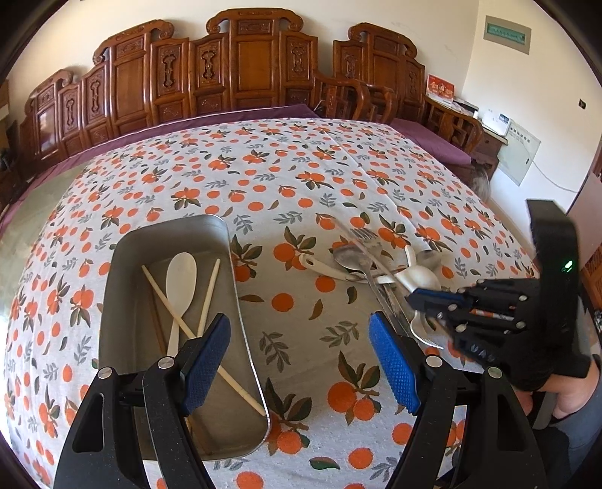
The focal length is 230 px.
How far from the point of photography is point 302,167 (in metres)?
0.397

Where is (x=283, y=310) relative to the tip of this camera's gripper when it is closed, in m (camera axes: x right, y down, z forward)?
(-0.016, 0.017, 0.086)

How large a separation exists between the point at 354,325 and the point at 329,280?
2.20 inches

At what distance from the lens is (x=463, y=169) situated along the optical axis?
0.962 meters

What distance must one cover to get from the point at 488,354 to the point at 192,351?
167 mm

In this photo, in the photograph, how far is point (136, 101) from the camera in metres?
0.798

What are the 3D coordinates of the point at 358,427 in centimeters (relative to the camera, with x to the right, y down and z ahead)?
(4.7, 14.0, 14.7)

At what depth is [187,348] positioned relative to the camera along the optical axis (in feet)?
0.274

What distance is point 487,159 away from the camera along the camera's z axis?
1.159 metres

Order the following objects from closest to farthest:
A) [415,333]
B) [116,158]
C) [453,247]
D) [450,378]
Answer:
[450,378] → [415,333] → [453,247] → [116,158]

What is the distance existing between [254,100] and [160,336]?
1.245m

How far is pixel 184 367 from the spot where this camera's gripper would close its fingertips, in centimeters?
7.3

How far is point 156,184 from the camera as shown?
34.2cm

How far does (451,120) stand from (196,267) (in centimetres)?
155.9

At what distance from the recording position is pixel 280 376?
0.174 m

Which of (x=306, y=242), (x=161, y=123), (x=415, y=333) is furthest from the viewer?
(x=161, y=123)

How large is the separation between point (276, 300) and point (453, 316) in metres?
0.160

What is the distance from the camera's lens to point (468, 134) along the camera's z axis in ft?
3.181

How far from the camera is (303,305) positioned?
0.221 meters

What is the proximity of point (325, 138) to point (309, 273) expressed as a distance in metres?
0.404

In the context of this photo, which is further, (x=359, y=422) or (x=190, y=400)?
(x=359, y=422)

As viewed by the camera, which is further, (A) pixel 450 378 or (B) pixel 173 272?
(B) pixel 173 272

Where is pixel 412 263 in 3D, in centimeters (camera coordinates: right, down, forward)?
(13.5, 1.0, 25.7)

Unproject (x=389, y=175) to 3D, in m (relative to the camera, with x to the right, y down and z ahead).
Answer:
(0.175, -0.158, 0.414)

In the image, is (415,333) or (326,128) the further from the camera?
(326,128)

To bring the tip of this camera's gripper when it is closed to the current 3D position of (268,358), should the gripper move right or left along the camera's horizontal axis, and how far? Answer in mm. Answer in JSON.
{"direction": "left", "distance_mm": 28}

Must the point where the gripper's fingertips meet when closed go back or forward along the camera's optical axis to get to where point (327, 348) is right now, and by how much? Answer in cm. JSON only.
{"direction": "forward", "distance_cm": 6.4}
